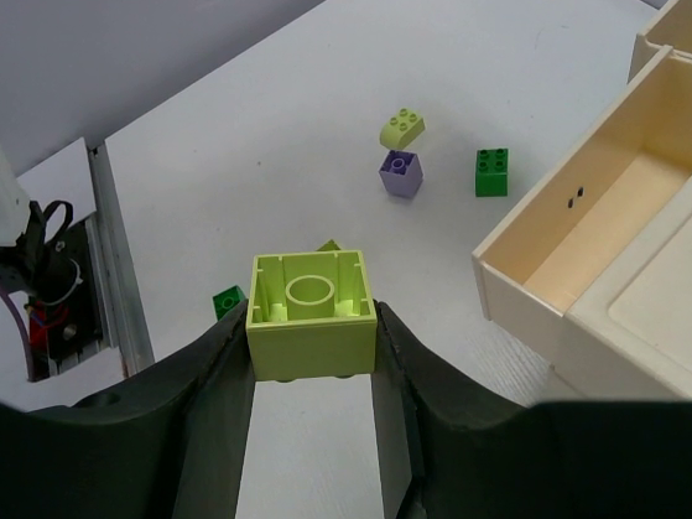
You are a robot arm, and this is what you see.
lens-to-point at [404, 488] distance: 76 mm
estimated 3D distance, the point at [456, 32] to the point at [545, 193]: 498 mm
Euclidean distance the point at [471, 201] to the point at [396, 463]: 455 mm
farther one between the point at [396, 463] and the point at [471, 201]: the point at [471, 201]
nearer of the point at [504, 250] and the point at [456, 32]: the point at [504, 250]
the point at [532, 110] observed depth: 543 mm
